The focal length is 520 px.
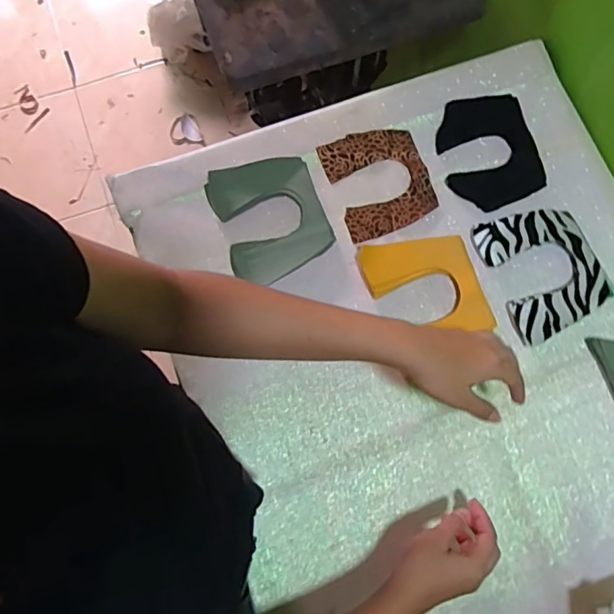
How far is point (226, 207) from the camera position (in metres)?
0.656

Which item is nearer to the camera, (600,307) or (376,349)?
(376,349)

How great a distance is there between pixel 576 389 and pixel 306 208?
1.277 feet

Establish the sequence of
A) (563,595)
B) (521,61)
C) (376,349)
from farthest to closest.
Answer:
1. (521,61)
2. (563,595)
3. (376,349)

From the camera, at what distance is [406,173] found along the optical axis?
673 millimetres

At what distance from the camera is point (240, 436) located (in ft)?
1.970

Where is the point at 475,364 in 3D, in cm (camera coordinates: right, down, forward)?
(14.0, 4.7, 42.9)

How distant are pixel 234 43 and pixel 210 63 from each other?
0.953m

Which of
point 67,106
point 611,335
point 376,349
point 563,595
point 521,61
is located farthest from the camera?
point 67,106

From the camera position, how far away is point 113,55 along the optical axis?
164.7cm

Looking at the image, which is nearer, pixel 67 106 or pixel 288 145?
pixel 288 145

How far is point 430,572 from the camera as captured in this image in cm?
46.2

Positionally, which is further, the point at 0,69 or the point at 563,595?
the point at 0,69

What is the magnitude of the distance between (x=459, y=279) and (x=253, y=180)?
28.2cm

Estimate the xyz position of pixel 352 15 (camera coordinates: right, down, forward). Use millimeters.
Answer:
(65, -420, 747)

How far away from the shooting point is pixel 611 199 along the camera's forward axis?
2.240 ft

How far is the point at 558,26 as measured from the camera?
69.9cm

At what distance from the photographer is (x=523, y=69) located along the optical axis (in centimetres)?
71.2

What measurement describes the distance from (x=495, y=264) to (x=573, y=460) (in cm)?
24.3

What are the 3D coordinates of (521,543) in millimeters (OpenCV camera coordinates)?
(237, 261, 572)

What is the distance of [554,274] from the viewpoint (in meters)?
0.625

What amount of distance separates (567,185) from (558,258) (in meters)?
0.113

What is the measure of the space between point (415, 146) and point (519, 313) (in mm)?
252
